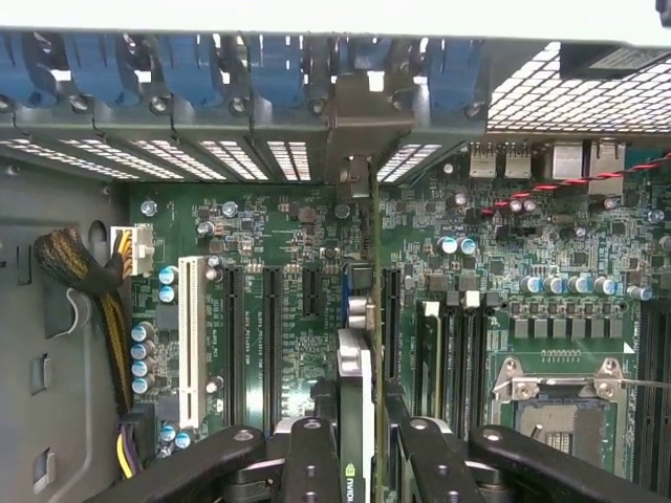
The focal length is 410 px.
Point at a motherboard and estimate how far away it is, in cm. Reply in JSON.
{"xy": [511, 303], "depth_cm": 22.3}
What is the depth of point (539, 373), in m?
0.224
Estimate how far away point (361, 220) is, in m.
0.219
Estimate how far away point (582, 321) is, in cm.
22.0
